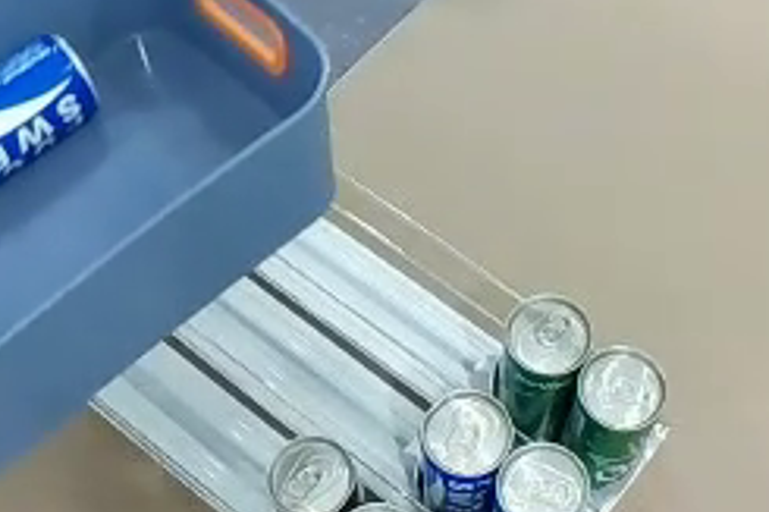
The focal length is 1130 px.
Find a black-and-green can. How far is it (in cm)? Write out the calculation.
Pixel: (547, 337)
Opposite edges: (500, 359), (577, 373)
Span in the image = √((577 - 500)² + (373 - 359)²) = 78 px
Physical span ≈ 4.6 cm
Distance from the camera = focal length × physical span / span in the image = 1130 × 4.6 / 78 = 66.6 cm
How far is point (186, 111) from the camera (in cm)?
64.9
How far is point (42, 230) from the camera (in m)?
0.621
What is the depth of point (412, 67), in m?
0.893
